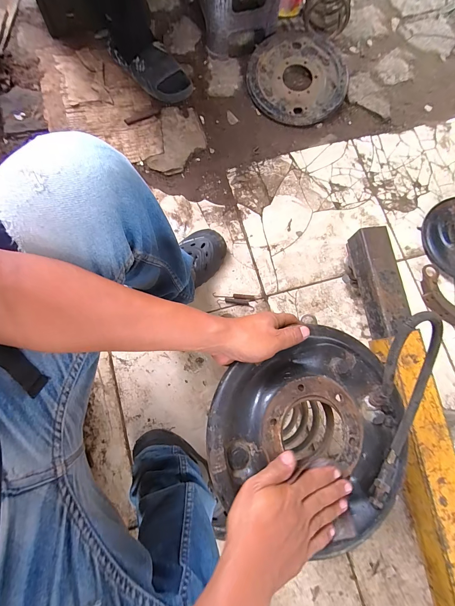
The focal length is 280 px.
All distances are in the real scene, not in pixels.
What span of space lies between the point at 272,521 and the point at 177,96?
0.990 m

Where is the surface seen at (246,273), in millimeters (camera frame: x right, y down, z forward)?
(51, -78, 727)

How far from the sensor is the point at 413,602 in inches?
22.69

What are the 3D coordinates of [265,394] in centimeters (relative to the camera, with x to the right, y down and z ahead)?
(5.0, 11.9, 36.1)

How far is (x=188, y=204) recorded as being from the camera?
0.769 meters

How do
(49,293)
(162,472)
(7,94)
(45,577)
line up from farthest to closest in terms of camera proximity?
(7,94) → (162,472) → (45,577) → (49,293)

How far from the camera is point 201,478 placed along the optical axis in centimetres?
50.2

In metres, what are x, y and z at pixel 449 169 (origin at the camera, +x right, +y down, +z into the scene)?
(0.642, -0.386, 0.799)

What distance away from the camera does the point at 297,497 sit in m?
0.305

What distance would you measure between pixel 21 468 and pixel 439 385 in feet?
2.676

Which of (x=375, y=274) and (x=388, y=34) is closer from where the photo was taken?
(x=375, y=274)

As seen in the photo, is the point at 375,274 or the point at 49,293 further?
the point at 375,274

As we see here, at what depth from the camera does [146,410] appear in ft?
2.096

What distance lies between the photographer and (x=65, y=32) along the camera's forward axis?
0.843m

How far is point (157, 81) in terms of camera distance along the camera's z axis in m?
0.765

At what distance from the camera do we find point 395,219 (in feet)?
2.539

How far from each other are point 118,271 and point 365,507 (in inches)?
16.48

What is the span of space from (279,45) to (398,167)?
50.7 centimetres

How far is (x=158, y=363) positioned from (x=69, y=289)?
1.498 ft

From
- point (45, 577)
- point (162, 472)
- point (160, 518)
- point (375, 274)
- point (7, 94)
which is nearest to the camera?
point (45, 577)

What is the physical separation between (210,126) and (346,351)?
767 millimetres

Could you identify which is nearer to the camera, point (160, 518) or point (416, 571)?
point (160, 518)

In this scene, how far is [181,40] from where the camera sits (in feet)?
2.811
